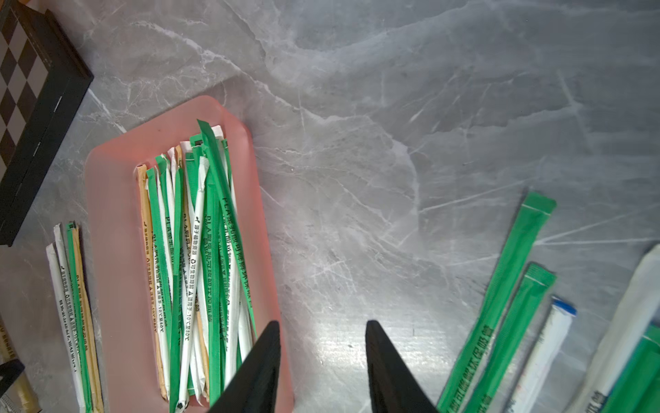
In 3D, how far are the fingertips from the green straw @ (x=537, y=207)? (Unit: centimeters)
14.6 centimeters
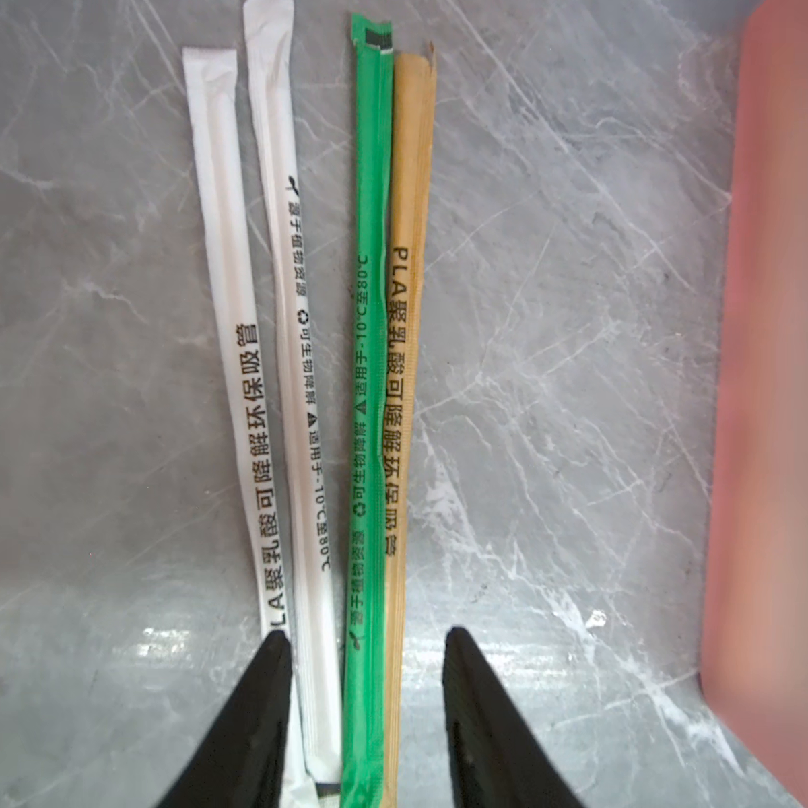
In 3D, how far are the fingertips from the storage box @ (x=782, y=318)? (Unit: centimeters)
15.8 centimeters
